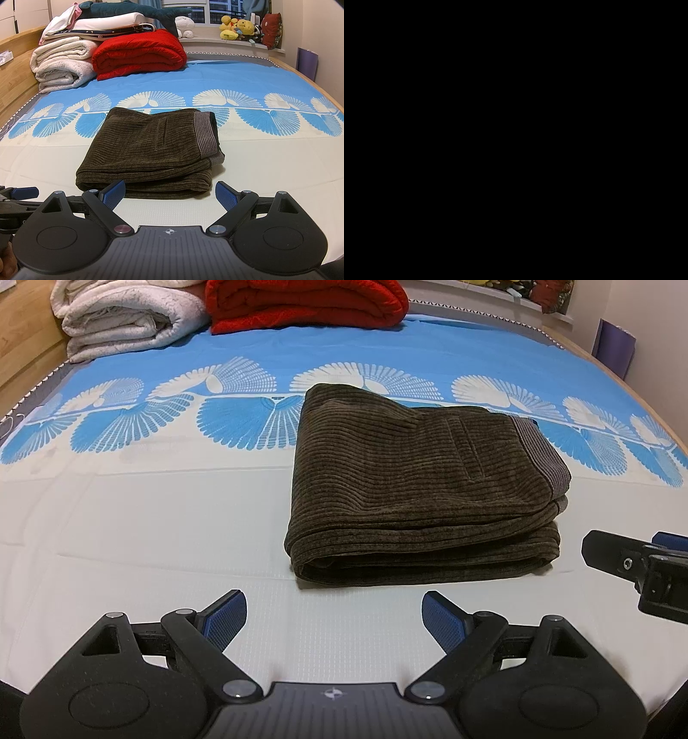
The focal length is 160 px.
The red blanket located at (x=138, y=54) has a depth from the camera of 0.807m.
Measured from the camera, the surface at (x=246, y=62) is 1.028m away.
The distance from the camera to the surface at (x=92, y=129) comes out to 0.519m.
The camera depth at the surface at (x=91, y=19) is 0.774m.
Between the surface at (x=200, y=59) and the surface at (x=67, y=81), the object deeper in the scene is the surface at (x=200, y=59).
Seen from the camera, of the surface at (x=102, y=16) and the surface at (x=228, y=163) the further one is the surface at (x=102, y=16).
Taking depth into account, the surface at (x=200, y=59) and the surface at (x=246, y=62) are 0.361m apart.
